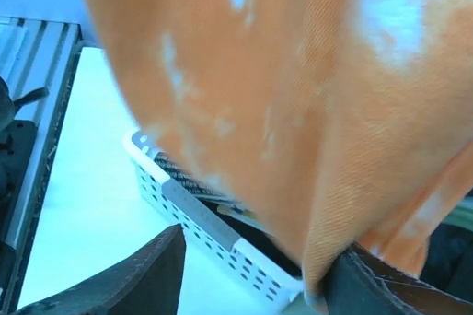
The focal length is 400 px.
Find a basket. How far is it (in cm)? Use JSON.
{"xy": [245, 273], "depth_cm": 34.7}
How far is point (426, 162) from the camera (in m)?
0.102
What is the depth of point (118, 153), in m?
0.444
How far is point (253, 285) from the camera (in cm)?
35.2
